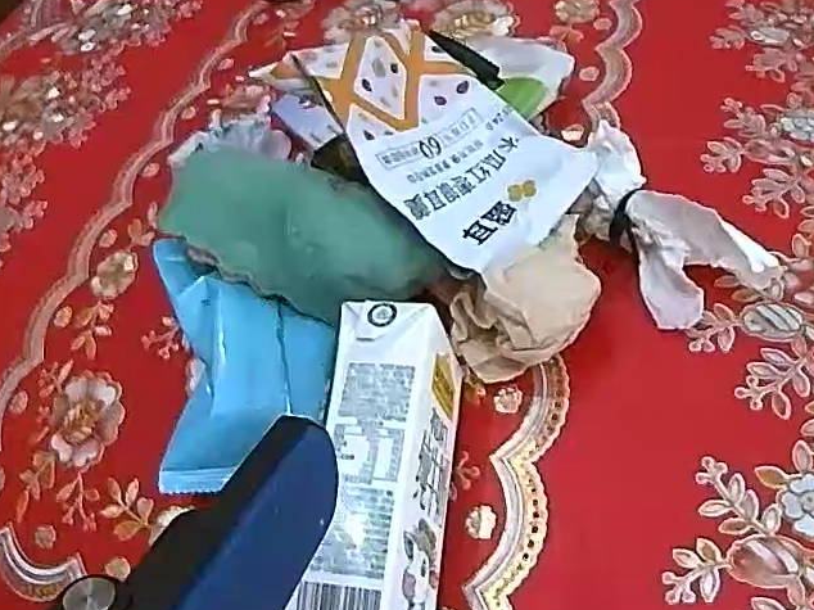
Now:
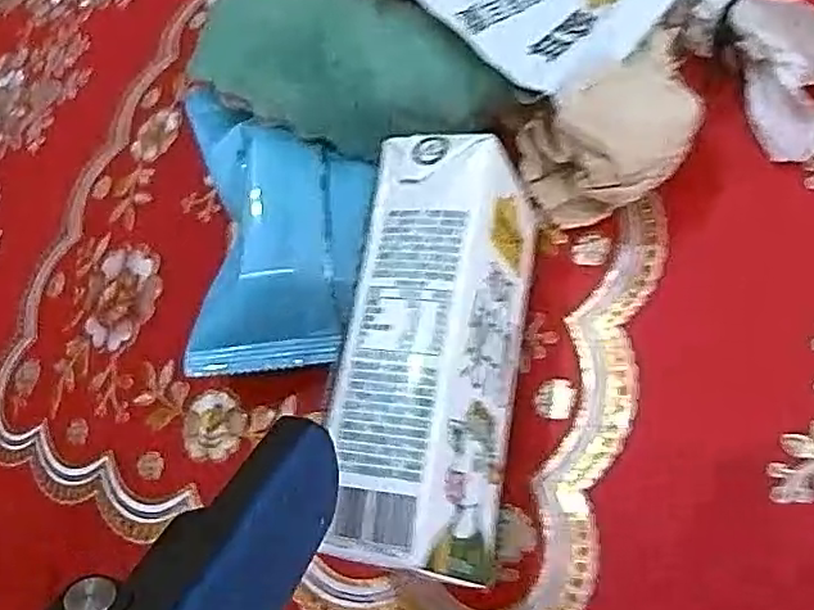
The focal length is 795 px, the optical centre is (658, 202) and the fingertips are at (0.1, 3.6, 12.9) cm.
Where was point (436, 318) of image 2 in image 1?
[392, 451]
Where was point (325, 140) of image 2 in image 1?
[281, 297]
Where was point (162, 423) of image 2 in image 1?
[129, 533]
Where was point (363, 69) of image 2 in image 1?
[322, 242]
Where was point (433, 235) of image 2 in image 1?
[387, 384]
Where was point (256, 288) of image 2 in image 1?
[225, 421]
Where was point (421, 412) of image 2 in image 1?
[383, 525]
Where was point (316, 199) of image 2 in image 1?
[274, 348]
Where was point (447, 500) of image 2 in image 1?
[402, 596]
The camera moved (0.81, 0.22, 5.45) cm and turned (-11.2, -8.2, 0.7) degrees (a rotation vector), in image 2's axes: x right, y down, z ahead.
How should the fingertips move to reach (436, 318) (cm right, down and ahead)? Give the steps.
Match in image 1: (392, 451)
Lens distortion: too large to triangulate
Estimated depth ~ 19.1 cm
Right of the camera ~ -5.5 cm
Down from the camera ~ 2.9 cm
Offset = (right, down, depth) - fingertips = (-5.5, 2.9, 19.1) - (0.1, 3.6, 12.9) = (-5.6, -0.7, 6.2) cm
Would closing now pinch that exact spot? no
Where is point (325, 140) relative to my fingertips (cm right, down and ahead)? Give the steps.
Match in image 1: (281, 297)
Lens distortion: too large to triangulate
Estimated depth ~ 26.9 cm
Right of the camera ~ -12.1 cm
Down from the camera ~ -2.2 cm
Offset = (right, down, depth) - fingertips = (-12.1, -2.2, 26.9) - (0.1, 3.6, 12.9) = (-12.2, -5.8, 14.0) cm
Would closing now pinch that exact spot? no
